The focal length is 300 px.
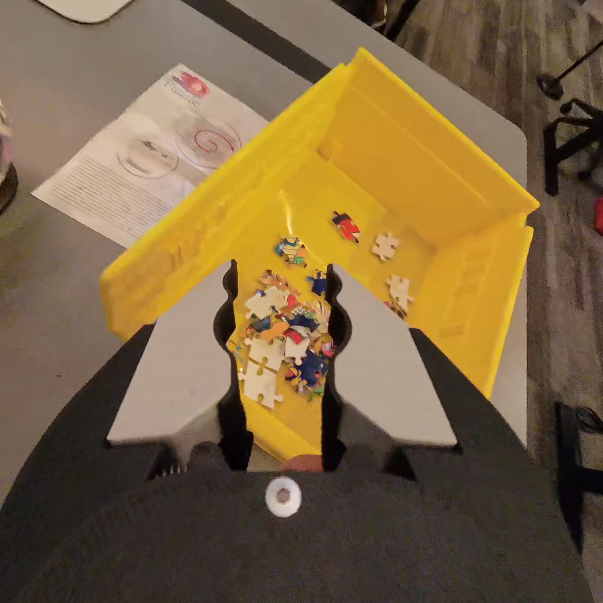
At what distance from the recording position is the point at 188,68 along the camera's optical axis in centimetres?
30.7

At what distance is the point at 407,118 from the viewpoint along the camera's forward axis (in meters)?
0.271

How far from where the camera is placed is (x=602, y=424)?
1.404 m

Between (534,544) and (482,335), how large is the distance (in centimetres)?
19.7

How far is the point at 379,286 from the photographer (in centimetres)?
31.4

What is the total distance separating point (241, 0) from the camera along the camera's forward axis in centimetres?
37.0

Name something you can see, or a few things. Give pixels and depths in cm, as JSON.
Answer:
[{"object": "yellow bin", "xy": [196, 223], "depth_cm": 17.4}]

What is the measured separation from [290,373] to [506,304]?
17.0 cm

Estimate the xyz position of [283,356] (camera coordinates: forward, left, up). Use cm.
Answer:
(25.0, 1.7, -4.6)

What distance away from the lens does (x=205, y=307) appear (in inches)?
3.88

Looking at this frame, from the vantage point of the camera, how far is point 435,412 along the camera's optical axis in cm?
7.1

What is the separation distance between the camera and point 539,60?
96.42 inches

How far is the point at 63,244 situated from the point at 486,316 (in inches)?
12.96

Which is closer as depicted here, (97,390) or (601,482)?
(97,390)

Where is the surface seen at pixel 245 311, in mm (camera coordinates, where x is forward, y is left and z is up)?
(251, 49, -8)

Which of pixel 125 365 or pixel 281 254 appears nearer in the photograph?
pixel 125 365

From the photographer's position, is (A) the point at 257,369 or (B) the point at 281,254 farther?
(B) the point at 281,254

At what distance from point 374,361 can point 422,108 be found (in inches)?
10.66
